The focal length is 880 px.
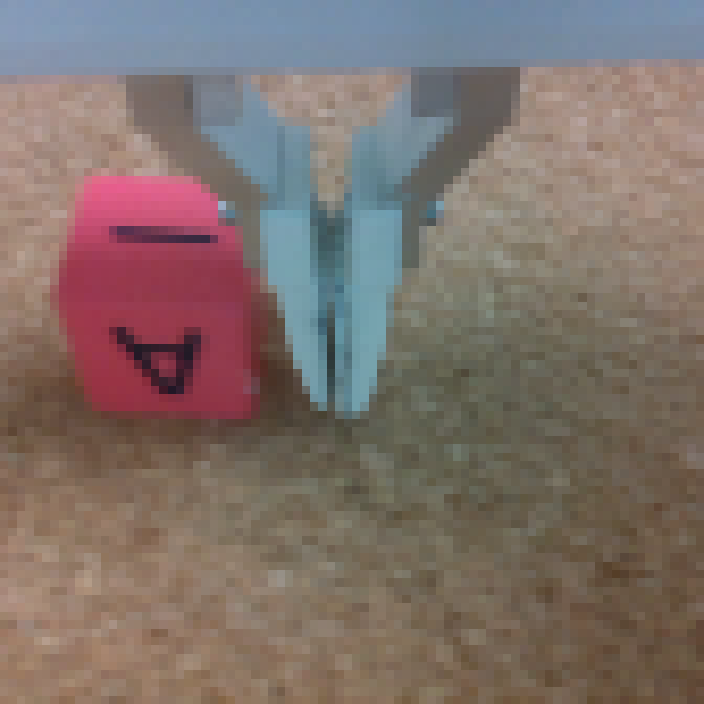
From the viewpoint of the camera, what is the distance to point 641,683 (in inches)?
6.17

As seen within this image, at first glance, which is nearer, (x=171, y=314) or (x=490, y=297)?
(x=171, y=314)

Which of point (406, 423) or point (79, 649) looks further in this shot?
point (406, 423)

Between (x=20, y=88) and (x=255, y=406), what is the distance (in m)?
0.129

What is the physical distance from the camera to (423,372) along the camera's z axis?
0.197 m

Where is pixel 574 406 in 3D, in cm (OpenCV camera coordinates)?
(4.7, 1.2, 19.3)

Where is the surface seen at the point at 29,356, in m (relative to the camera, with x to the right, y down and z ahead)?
(-0.072, 0.001, 0.193)

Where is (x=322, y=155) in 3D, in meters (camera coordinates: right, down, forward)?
(-0.010, -0.054, 0.240)

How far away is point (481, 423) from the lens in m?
0.189

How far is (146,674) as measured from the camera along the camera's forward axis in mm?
152

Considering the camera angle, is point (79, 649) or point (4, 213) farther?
point (4, 213)

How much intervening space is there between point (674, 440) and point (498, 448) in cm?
3.8

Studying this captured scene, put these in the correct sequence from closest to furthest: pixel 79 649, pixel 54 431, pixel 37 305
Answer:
pixel 79 649
pixel 54 431
pixel 37 305

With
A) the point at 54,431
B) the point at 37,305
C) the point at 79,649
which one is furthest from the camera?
the point at 37,305

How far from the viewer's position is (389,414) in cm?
18.9

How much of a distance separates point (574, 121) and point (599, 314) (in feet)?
0.246

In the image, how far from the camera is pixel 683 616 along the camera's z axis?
0.541 ft

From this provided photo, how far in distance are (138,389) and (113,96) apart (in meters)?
0.112

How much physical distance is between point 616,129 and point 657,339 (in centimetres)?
7.9

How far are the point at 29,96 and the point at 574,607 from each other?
196 mm

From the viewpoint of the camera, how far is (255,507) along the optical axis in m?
0.173

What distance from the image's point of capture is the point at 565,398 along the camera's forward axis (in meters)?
0.195

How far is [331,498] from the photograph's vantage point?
176 mm
